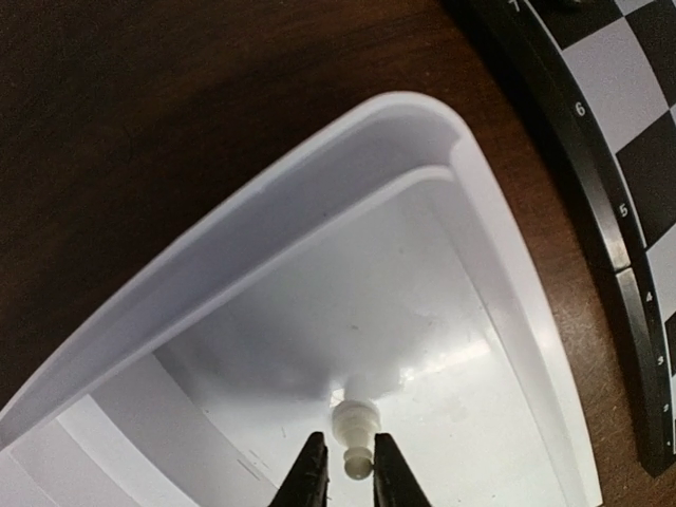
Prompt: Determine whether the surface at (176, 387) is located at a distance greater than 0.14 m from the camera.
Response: no

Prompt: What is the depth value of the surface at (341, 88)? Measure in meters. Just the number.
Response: 0.088

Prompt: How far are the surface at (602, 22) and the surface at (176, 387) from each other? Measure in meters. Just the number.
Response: 0.173

